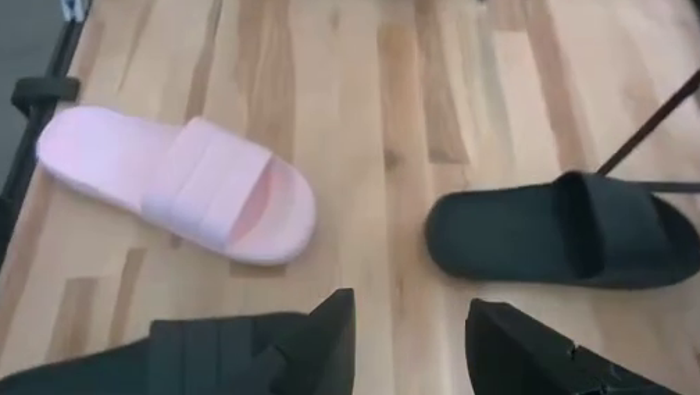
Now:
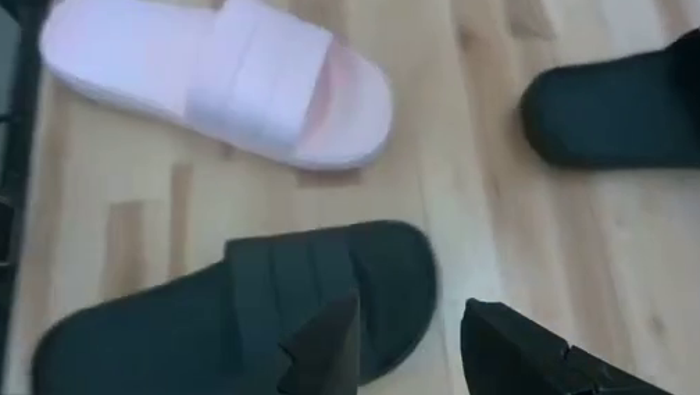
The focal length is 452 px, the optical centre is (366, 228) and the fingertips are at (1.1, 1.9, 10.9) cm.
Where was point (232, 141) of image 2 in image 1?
[179, 233]
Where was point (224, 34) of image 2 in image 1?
[182, 148]
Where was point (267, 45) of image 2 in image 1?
[214, 160]
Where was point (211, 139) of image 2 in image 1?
[164, 230]
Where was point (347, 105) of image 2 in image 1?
[279, 210]
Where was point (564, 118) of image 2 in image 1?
[458, 236]
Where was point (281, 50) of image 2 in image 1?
[224, 165]
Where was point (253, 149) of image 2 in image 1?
[197, 241]
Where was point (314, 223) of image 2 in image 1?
[238, 309]
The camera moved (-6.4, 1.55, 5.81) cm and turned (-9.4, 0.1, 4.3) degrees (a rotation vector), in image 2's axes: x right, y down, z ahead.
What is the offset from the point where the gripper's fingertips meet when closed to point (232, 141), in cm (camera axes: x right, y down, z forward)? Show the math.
Same point in image 1: (179, 233)
Lens distortion: small
Without the rotation = (179, 233) rotated by (9.4, -0.1, -4.3) degrees = (174, 173)
Shift in x = 174 − 232 = -58 px
Pixels from centre = 174 − 366 = -192 px
Depth = (focal length × move right − pixels from centre × move ahead) ÷ shift = (452 × (-6.4) − (-192) × 5.81) ÷ (-58) = (-2892.8 − (-1115.52)) ÷ (-58) = -1777.28 ÷ (-58) = 30.6 cm
Right of the camera = (x − centre x) × depth ÷ focal length = (232 − 366) × 30.6 ÷ 452 = -9.1 cm
Down from the camera = (y − centre y) × depth ÷ focal length = (141 − 228) × 30.6 ÷ 452 = -5.9 cm
Offset = (right, down, depth) − fingertips = (-9.1, -5.9, 30.6) − (1.1, 1.9, 10.9) = (-10.2, -7.8, 19.7) cm
If I closed now, would that point be between the fingertips? no
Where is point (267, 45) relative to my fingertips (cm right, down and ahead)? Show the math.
Same point in image 1: (214, 160)
Lens distortion: small
Without the rotation = (214, 160) rotated by (9.4, -0.1, -4.3) degrees = (200, 94)
Shift in x = 200 − 267 = -67 px
Pixels from centre = 200 − 366 = -166 px
Depth = (focal length × move right − pixels from centre × move ahead) ÷ shift = (452 × (-6.4) − (-166) × 5.81) ÷ (-67) = (-2892.8 − (-964.46)) ÷ (-67) = -1928.34 ÷ (-67) = 28.8 cm
Right of the camera ≈ -6.4 cm
Down from the camera ≈ -11.8 cm
Offset = (right, down, depth) − fingertips = (-6.4, -11.8, 28.8) − (1.1, 1.9, 10.9) = (-7.5, -13.7, 17.9) cm
If I closed now, would that point be between the fingertips? no
